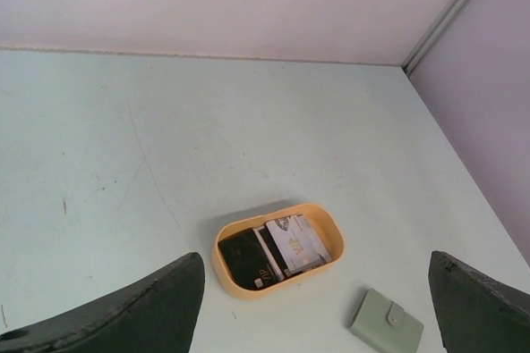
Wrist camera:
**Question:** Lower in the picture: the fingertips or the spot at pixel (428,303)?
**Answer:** The spot at pixel (428,303) is lower in the picture.

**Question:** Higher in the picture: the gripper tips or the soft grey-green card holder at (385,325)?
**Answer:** In the picture, the gripper tips appear higher than the soft grey-green card holder at (385,325).

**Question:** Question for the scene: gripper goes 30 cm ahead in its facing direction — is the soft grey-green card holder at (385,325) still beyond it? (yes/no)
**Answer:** No.

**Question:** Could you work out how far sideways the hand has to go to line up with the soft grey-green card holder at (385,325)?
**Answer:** 98 mm to the right, more or less.

